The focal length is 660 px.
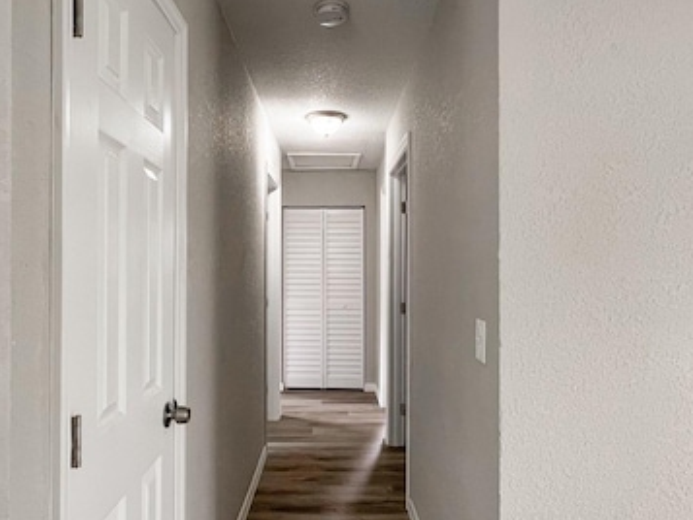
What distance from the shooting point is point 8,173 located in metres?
0.89

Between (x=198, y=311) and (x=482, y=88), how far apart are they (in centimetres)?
110

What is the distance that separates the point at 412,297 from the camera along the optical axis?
127 inches

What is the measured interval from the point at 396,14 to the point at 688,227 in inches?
59.4

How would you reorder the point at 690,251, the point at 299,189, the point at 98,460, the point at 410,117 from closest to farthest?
the point at 98,460, the point at 690,251, the point at 410,117, the point at 299,189

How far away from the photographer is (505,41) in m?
1.59

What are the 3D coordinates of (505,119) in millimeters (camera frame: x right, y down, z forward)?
(379, -336, 1593)

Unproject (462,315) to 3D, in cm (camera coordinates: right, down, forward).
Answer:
(36, 17, 204)

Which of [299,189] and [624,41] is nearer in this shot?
[624,41]

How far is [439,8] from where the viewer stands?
251cm

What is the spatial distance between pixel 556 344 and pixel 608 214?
333mm

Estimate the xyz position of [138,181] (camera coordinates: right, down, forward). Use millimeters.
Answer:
(-470, -177, 1466)

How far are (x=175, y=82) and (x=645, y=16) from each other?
120cm

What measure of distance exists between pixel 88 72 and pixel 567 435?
51.4 inches

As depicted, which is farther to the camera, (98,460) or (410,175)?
(410,175)

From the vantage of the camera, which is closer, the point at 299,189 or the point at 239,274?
the point at 239,274

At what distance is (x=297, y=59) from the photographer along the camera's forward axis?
317 centimetres

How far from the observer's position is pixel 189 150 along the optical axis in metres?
1.99

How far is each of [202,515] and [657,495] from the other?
4.56ft

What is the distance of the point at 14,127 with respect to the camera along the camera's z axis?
894mm

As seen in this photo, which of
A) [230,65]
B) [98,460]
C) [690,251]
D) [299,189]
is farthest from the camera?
[299,189]

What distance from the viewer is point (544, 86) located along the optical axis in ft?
5.21

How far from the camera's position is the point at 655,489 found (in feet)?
5.15
